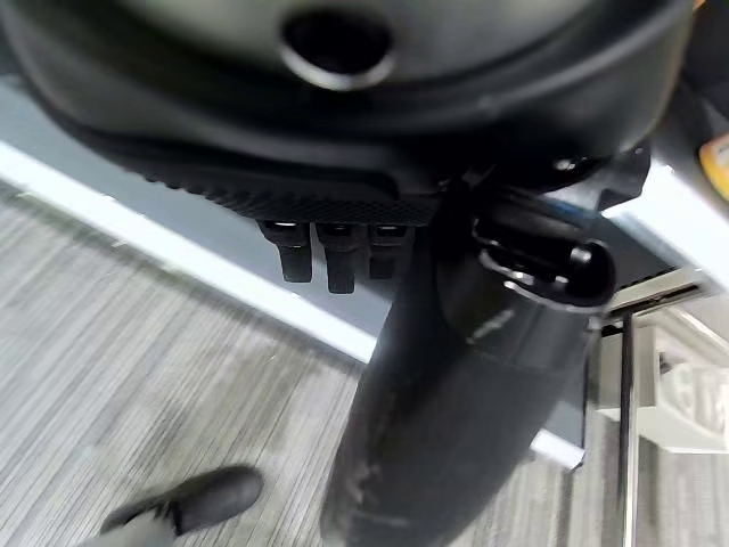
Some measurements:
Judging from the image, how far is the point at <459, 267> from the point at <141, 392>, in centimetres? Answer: 63.5 cm
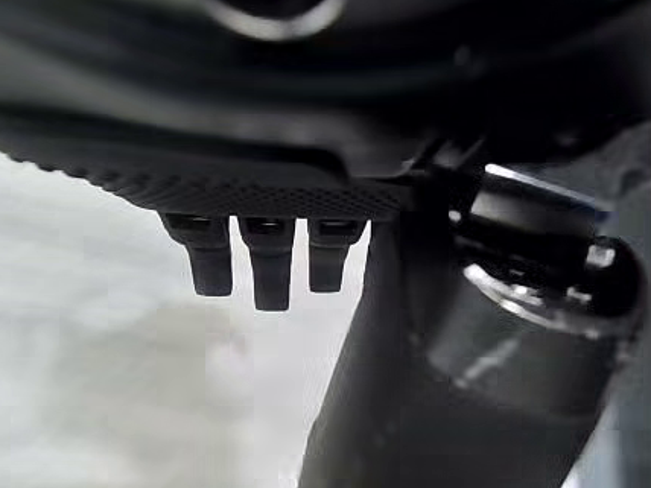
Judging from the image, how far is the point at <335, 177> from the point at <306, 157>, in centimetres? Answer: 0.7 cm
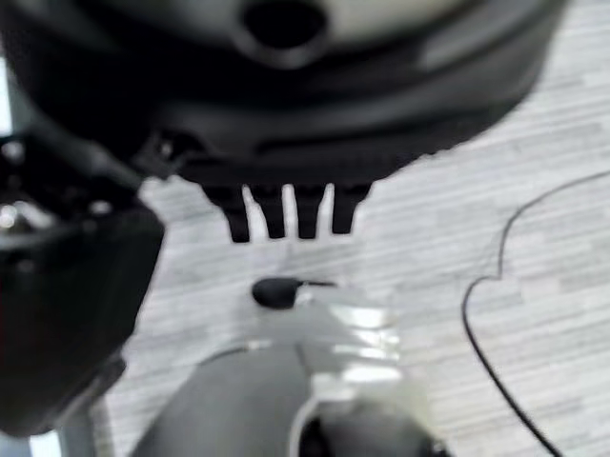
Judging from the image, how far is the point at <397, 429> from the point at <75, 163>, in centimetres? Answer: 14.0 cm
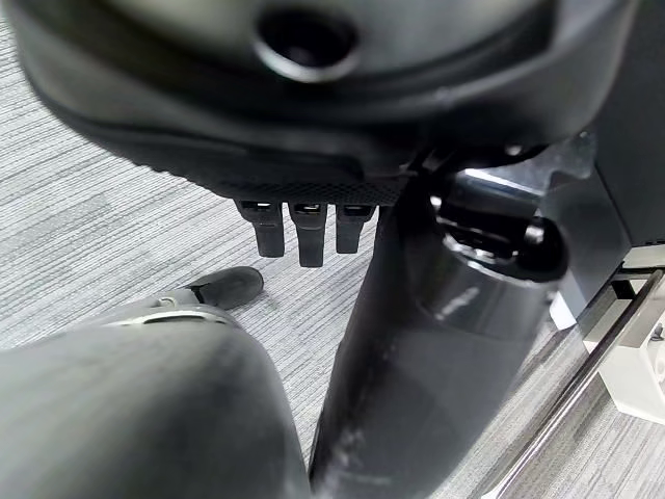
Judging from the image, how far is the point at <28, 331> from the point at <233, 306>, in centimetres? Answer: 31.8 cm
